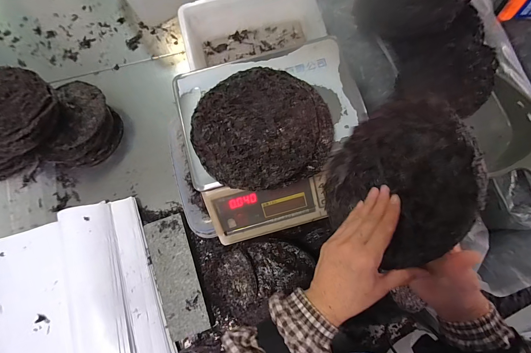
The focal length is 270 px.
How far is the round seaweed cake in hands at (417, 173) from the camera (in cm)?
32.9
